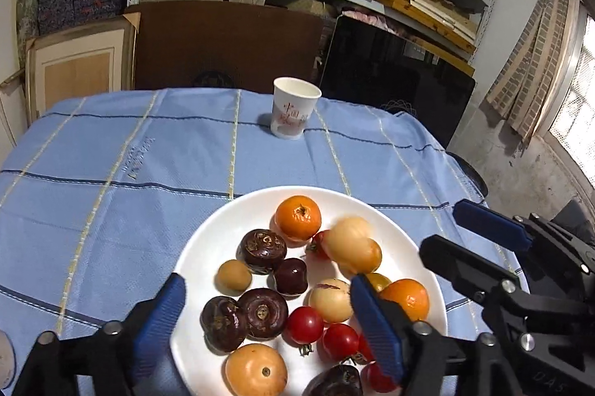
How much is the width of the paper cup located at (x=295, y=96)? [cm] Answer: 6.0
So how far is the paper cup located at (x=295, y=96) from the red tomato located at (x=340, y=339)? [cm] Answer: 29.9
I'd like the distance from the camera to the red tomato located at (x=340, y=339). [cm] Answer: 17.0
